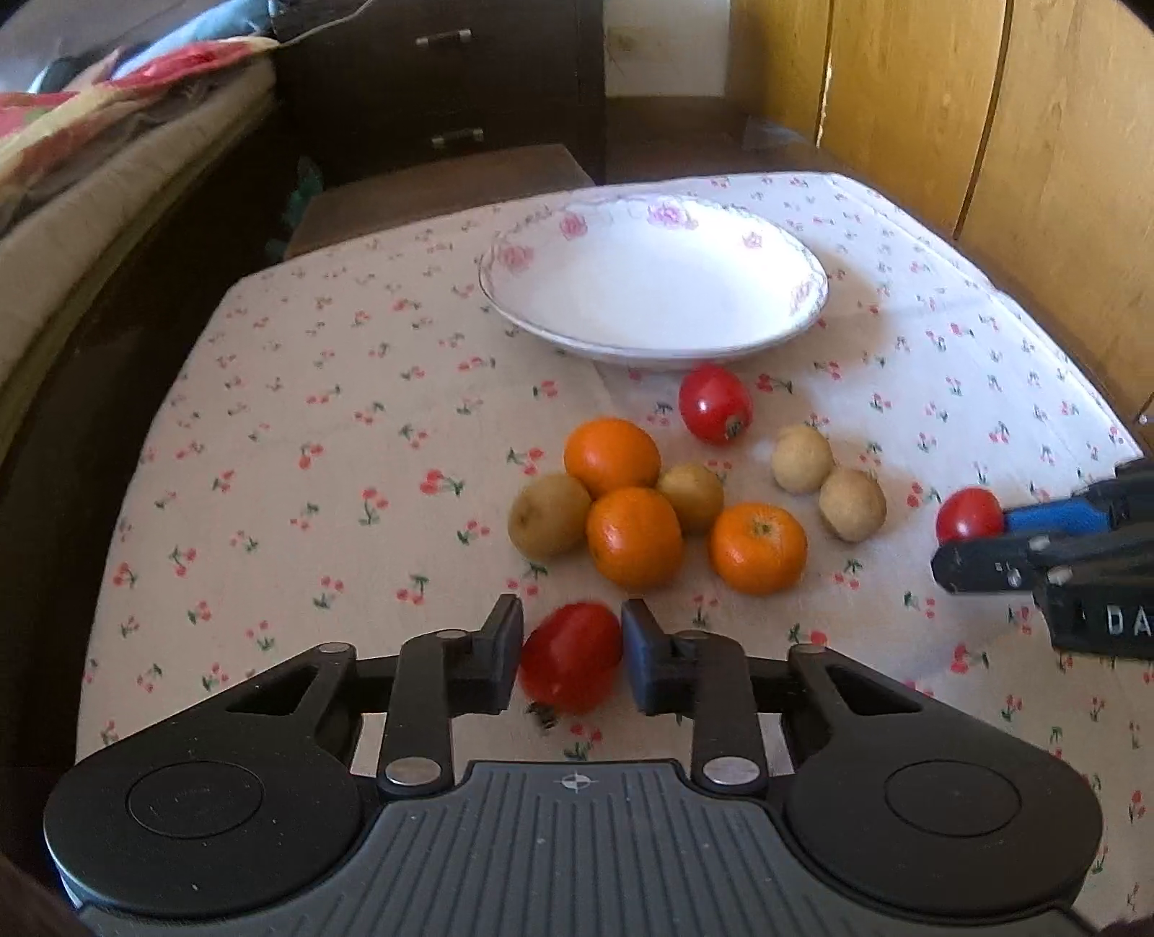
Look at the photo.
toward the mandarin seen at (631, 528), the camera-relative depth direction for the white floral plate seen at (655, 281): closer
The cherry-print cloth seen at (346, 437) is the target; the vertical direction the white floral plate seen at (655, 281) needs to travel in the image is down.
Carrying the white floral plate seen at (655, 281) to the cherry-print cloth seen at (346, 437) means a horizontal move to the left in the frame.
